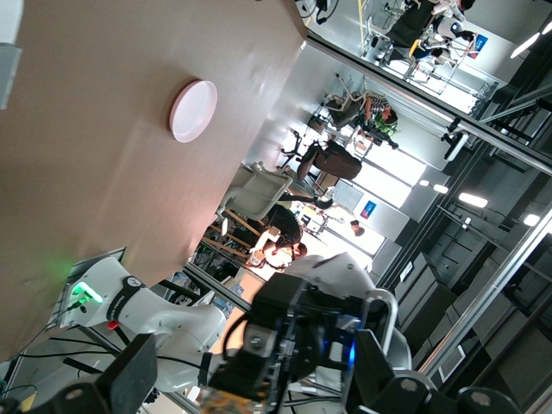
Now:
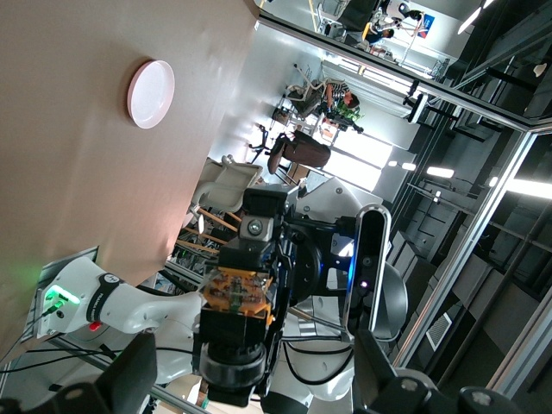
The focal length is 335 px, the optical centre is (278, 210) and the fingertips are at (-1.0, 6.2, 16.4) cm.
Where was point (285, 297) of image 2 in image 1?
[286, 380]
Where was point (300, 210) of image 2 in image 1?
[311, 279]
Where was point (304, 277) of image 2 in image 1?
[306, 358]
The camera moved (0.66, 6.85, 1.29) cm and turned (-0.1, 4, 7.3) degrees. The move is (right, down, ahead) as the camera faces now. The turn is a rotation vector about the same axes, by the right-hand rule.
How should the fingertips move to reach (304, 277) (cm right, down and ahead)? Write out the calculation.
Same point in image 1: (306, 358)
Lens distortion: small
With the camera's turn undone = (306, 358) rotated by (0.1, -4, -7.3) degrees = (301, 353)
Parallax in y = 353 - 277 = 76 px
Pixels from centre = 353 - 210 = 143 px
Depth = (focal length * move down - pixels from centre * move ahead) / parallax = (335 * 6.85 - 143 * 1.29) / 76 = (2294.75 - 184.47) / 76 = 2110.28 / 76 = 27.8 cm
Right of the camera = (x - centre x) * depth / focal length = (304 - 278) * 27.8 / 335 = 2.2 cm
Down from the camera = (y - centre y) * depth / focal length = (277 - 210) * 27.8 / 335 = 5.6 cm
From the fingertips = (right, down, depth) - fingertips = (2.2, 5.6, 27.8) - (-1.0, 6.2, 16.4) = (3.2, -0.6, 11.4) cm
Is that point where the fingertips would close? no
